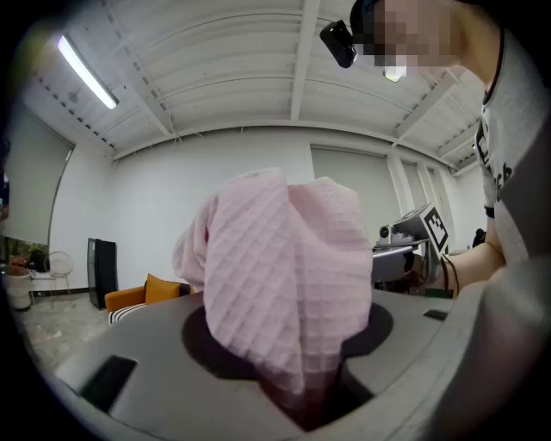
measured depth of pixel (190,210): 1.47 metres
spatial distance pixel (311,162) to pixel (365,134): 1.12 metres
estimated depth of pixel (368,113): 1.45 metres
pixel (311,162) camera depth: 1.61 metres
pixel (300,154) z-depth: 1.64 metres
